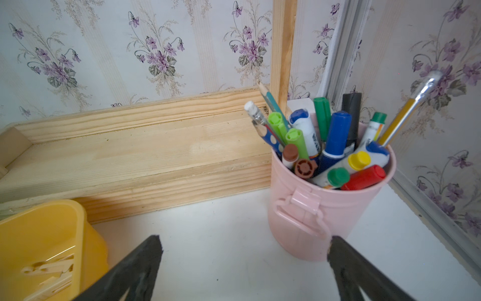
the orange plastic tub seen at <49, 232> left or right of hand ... left
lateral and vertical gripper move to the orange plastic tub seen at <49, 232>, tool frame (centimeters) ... left: 22.9; down: 8.2
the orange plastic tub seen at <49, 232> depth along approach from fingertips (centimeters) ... 7.2
